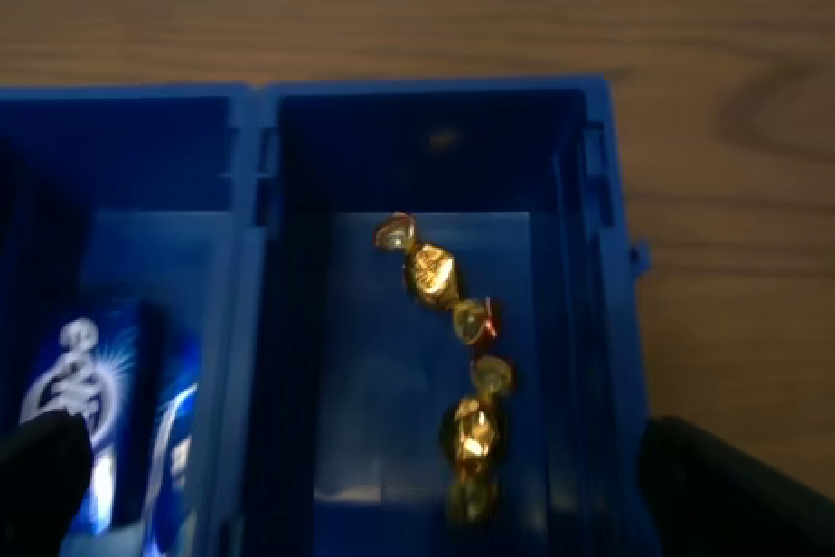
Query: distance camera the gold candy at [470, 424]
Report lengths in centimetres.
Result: 20.1 centimetres
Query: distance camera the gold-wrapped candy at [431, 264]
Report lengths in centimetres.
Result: 22.2 centimetres
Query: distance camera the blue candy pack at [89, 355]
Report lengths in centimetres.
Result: 20.8 centimetres
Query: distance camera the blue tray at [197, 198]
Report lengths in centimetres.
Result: 23.6 centimetres
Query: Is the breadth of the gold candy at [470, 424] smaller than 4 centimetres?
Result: yep
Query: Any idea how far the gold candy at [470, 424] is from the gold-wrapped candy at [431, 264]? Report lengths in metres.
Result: 0.058 metres
